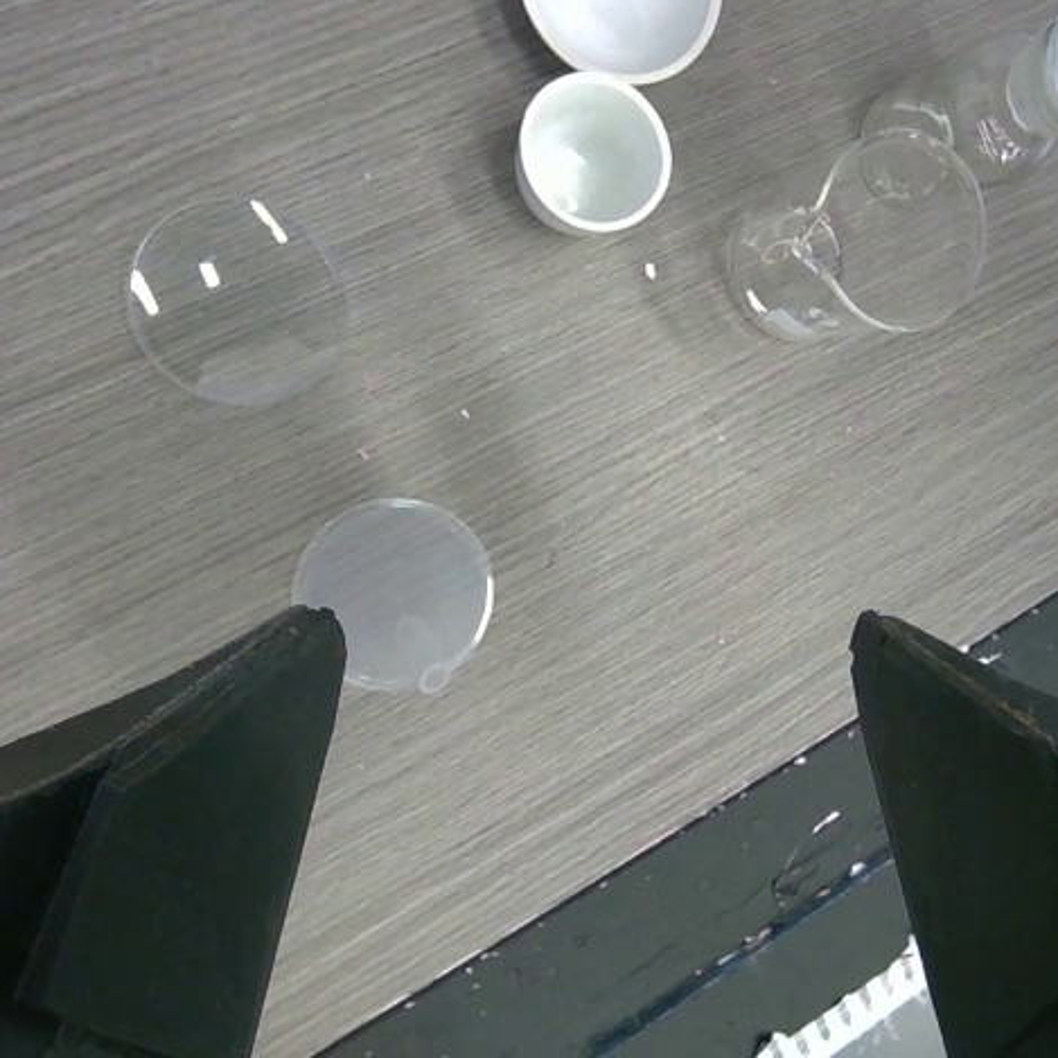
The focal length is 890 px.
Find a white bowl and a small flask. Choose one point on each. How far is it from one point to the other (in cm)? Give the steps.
White bowl: at (637, 30), depth ≈ 27.7 cm
Small flask: at (1016, 93), depth ≈ 25.7 cm
Gap across the image ≈ 11.5 cm
Depth gap = 27.7 - 25.7 = 2.0 cm
Distance = sqrt(gap across the image^2 + depth gap^2) = sqrt(11.5^2 + 2.0^2) = 11.7 cm
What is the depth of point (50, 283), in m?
0.247
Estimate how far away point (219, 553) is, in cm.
27.0
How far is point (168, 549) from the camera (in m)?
0.265
